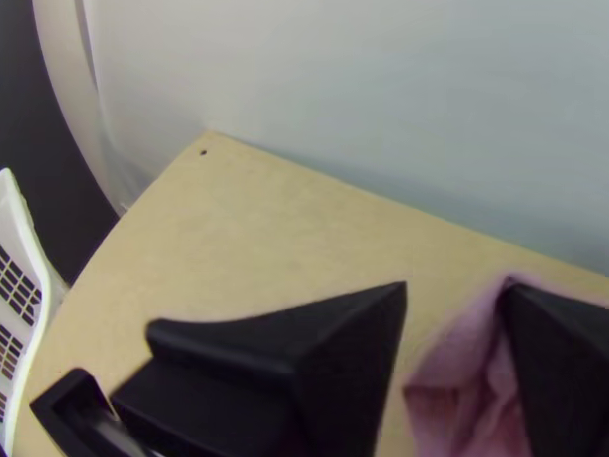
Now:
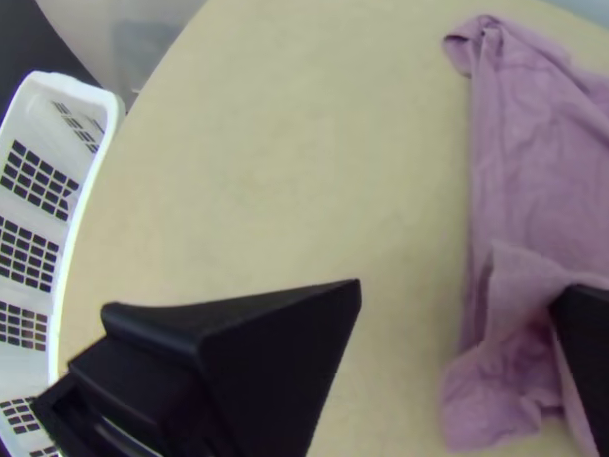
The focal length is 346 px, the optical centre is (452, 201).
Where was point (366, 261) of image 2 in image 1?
out of view
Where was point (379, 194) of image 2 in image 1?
out of view
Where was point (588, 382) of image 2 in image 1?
on the gripper
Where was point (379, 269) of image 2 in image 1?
out of view
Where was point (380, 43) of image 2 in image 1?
hidden
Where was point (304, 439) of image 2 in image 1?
on the gripper
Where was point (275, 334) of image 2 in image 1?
on the gripper
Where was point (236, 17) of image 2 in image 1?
[157, 239]
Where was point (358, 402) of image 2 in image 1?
out of view
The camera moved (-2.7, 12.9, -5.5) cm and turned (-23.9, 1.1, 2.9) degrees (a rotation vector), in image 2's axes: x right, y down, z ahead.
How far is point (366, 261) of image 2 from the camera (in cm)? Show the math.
Same point in image 1: out of view, so can't triangulate
Depth by eye ≈ 19.1 cm
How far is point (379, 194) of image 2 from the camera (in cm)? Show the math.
Same point in image 1: out of view, so can't triangulate
Depth by eye ≈ 20.5 cm
